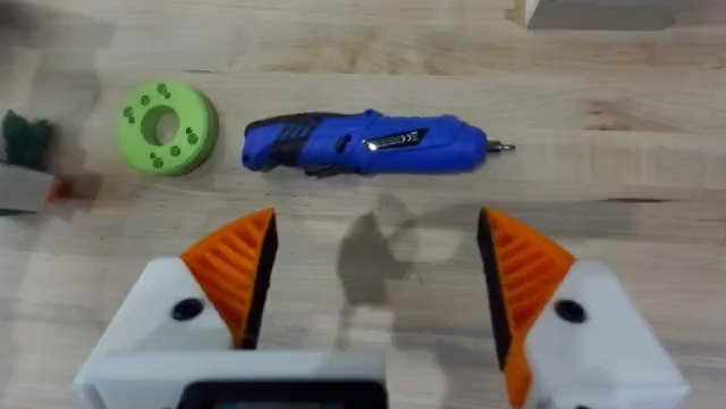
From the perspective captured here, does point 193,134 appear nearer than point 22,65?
Yes

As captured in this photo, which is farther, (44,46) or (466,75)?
(44,46)

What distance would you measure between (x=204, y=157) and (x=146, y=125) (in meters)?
0.061

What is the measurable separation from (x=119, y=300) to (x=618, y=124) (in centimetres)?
47.2

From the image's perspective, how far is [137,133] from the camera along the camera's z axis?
37.6cm

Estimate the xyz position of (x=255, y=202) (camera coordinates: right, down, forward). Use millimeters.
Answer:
(-103, 5, 379)

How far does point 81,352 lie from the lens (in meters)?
0.385

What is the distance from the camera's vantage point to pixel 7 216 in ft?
1.332

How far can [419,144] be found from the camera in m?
0.326

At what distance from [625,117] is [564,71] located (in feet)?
0.211

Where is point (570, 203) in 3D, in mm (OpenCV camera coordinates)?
(170, 5, 349)

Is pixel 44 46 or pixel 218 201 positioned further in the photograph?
pixel 44 46

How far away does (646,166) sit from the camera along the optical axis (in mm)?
345

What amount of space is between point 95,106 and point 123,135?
0.202ft

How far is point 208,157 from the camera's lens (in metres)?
0.388

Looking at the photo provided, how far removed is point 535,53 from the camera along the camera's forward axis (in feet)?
1.195

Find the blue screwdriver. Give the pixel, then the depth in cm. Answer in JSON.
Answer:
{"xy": [365, 143], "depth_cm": 33.0}

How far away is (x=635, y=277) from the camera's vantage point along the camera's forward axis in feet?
1.110
